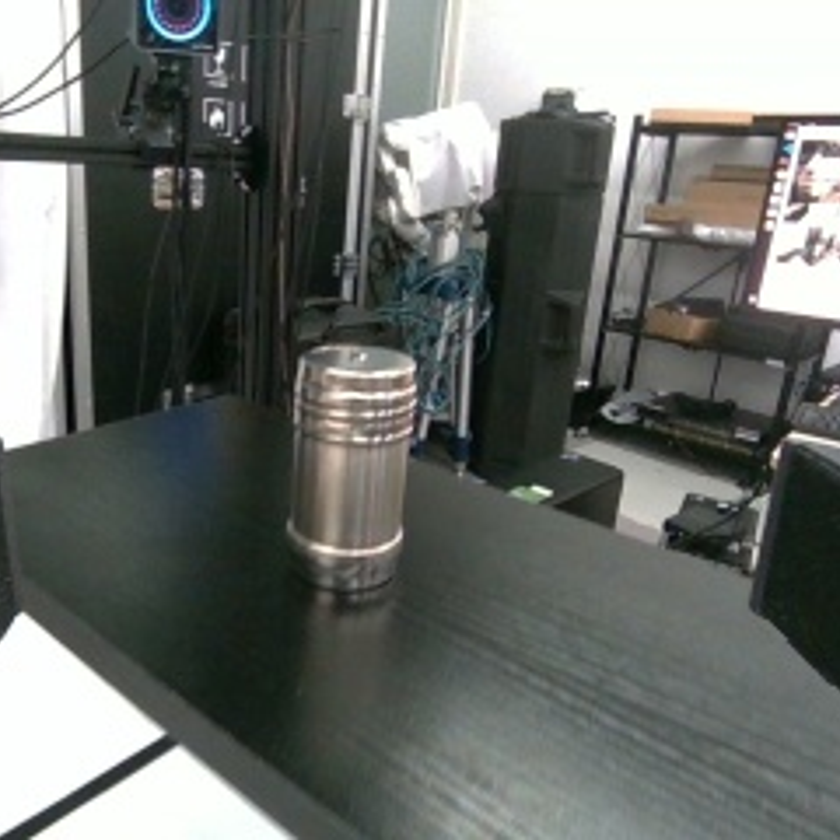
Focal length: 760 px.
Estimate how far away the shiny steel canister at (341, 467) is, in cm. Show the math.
True span ≈ 3.8 cm
Edge pixels: (291, 465), (403, 471)
Span in the image = √((403 − 291)² + (471 − 465)²) = 112 px
Depth = focal length × true span ÷ span in the image = 760 × 3.8 ÷ 112 = 25.8 cm
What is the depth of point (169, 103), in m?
1.195
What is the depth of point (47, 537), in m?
0.292
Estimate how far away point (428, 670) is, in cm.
22.7
